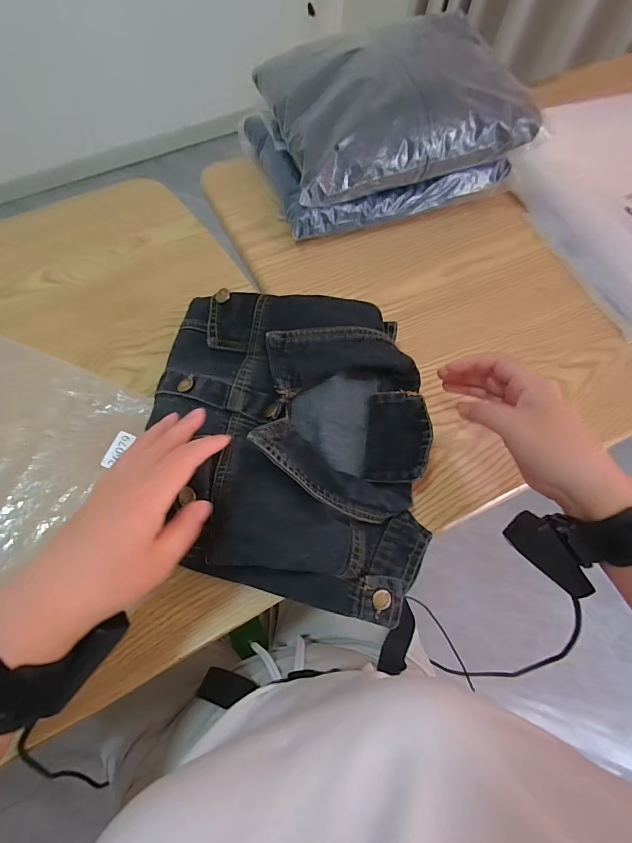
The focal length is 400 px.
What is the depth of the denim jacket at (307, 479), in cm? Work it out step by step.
Edge pixels: (303, 294), (303, 604)
Physical size ≈ 28.2 cm
Apparent size = 604 - 294 = 310 px
Depth = focal length × physical size / apparent size = 400 × 28.2 / 310 = 36.4 cm
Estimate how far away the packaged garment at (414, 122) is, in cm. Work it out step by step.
Edge pixels: (275, 139), (510, 73)
Physical size ≈ 29.3 cm
Apparent size = √((510 - 275)² + (139 - 73)²) = 244 px
Depth = focal length × physical size / apparent size = 400 × 29.3 / 244 = 48.0 cm
